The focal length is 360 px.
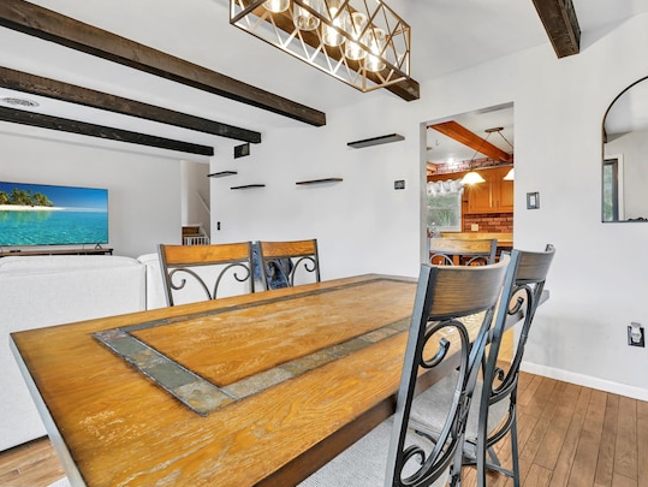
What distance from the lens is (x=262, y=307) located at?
1407 millimetres

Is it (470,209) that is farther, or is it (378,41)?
(470,209)

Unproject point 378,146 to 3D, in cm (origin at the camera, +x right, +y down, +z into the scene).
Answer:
(55, -98, 354)

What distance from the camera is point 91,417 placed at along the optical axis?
60 centimetres

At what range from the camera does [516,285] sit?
103cm

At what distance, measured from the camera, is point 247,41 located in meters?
2.56

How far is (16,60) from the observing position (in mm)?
2867

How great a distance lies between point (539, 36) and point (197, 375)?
298 centimetres

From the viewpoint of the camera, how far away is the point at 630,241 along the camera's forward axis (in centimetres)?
222

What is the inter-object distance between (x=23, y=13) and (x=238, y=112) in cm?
215

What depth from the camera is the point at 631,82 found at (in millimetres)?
2181

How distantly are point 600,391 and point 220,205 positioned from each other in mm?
5020

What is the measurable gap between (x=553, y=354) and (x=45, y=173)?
6432 millimetres

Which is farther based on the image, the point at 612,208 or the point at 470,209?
the point at 470,209

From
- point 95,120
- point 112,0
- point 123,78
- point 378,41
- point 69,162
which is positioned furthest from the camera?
point 69,162

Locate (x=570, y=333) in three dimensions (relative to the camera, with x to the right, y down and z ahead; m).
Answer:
(1.72, 0.62, 2.46)

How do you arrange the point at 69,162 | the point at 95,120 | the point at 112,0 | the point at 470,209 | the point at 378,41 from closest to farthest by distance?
the point at 378,41 < the point at 112,0 < the point at 95,120 < the point at 69,162 < the point at 470,209

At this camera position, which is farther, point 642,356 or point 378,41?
point 642,356

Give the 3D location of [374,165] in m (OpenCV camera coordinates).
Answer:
(0.52, -0.80, 3.59)

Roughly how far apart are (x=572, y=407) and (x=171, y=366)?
235cm

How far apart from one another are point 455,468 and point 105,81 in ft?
12.6

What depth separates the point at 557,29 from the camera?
6.70 feet

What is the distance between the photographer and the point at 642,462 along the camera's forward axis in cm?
161
